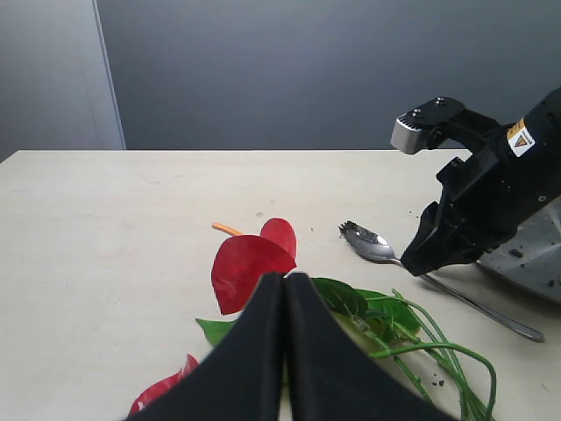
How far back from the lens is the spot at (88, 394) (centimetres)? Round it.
33 centimetres.
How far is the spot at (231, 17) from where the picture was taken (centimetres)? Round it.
93 centimetres.
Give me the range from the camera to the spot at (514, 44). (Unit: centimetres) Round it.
96 centimetres.
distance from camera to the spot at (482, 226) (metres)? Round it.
0.34 metres.
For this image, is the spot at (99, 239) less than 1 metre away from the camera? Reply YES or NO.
YES.
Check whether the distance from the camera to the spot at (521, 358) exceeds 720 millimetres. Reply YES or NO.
NO.
